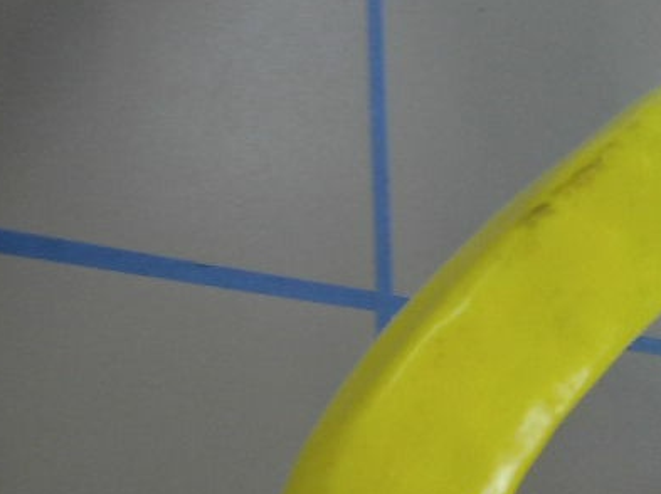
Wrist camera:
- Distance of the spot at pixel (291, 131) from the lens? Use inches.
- I'd say 15.0in.
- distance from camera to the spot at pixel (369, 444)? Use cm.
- About 12.4cm.
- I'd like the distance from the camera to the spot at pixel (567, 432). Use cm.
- The depth is 42.7cm.
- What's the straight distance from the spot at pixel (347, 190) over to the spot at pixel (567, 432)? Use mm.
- Just about 182mm.
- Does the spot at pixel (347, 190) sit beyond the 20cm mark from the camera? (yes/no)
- Yes
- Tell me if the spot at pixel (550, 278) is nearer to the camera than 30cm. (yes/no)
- Yes
